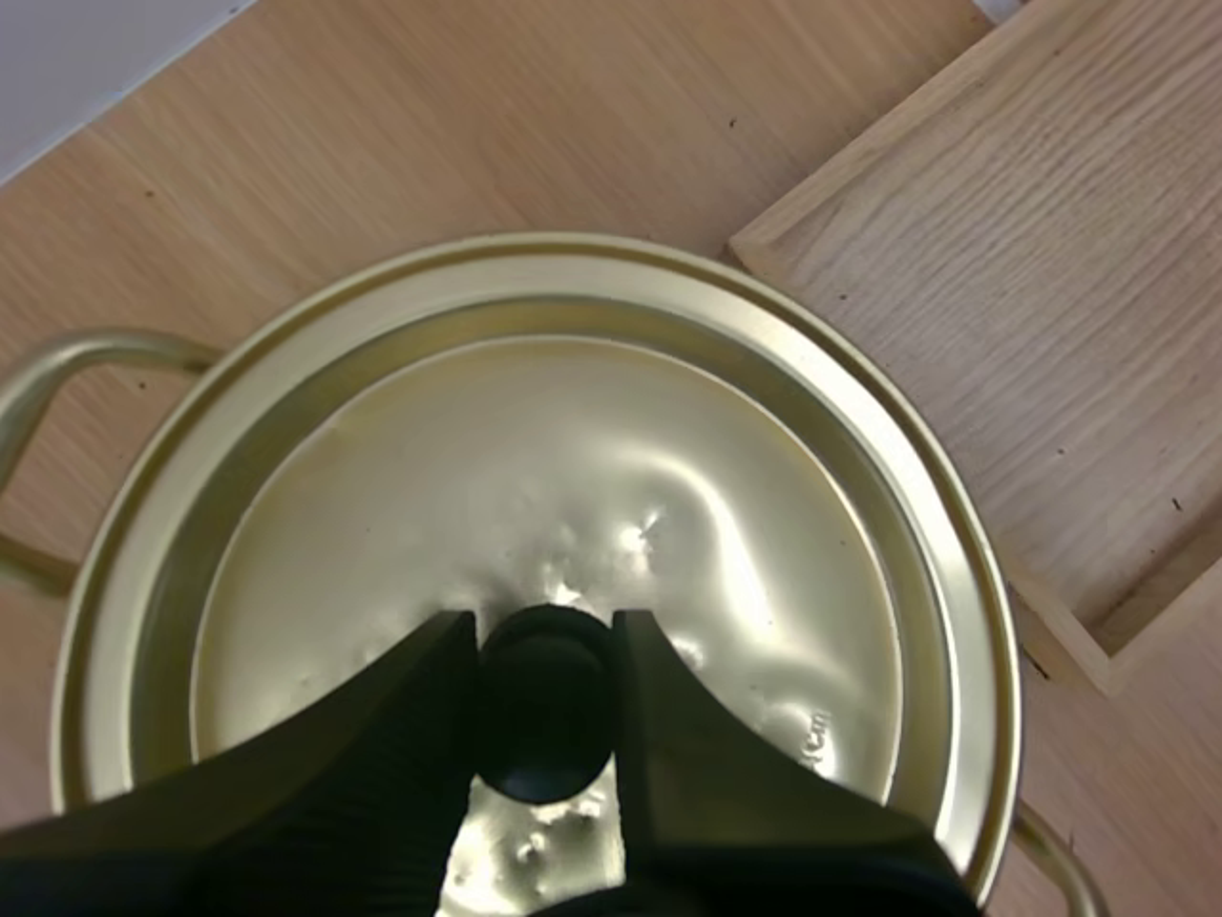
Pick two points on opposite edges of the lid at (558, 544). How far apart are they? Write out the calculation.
Actual span: about 16.6 cm
Opposite edges: (117, 500), (1002, 589)
Span in pixels = sqrt((1002 - 117)^2 + (589 - 500)^2) = 889 px
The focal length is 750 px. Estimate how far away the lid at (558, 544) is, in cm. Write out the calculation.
Distance from the camera = focal length * actual span / span in pixels = 750 * 16.6 / 889 = 14.0 cm
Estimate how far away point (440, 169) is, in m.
0.219
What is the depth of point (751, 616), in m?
0.143
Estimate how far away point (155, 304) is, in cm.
21.1
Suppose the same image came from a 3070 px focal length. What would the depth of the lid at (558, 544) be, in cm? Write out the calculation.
Distance from the camera = focal length * actual span / span in pixels = 3070 * 16.6 / 889 = 57.3 cm
